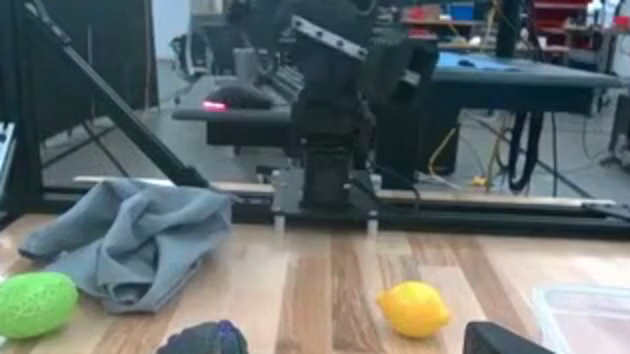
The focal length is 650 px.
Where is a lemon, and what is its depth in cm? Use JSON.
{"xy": [411, 303], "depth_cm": 50.1}
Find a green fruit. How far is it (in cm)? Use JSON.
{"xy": [29, 305], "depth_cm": 47.7}
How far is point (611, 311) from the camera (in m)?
0.575
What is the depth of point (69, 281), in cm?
50.7
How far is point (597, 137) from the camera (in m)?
5.447
